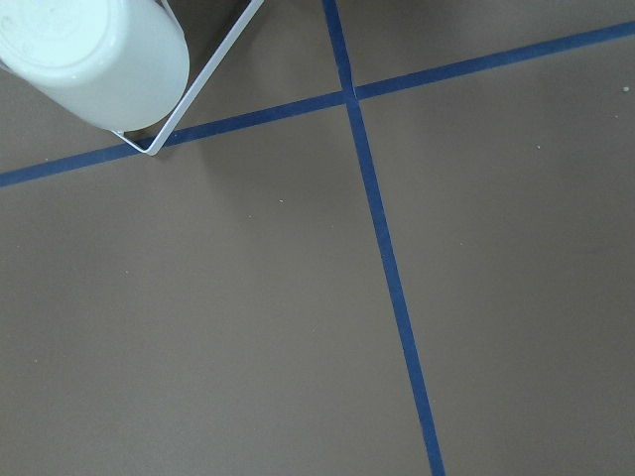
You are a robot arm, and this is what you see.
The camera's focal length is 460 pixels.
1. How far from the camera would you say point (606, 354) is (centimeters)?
approximately 34.6cm
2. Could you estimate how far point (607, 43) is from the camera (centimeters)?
approximately 33.5cm
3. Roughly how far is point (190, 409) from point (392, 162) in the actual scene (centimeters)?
approximately 24.1cm
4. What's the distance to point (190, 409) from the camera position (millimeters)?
approximately 351mm
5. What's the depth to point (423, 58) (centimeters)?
approximately 33.8cm
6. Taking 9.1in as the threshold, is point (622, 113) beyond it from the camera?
yes
